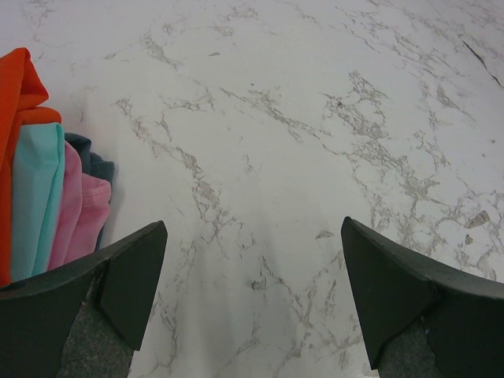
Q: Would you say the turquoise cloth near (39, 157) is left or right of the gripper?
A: left
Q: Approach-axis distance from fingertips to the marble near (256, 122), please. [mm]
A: about 150 mm
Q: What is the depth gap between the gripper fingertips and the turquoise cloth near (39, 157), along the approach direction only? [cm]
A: about 4.2 cm
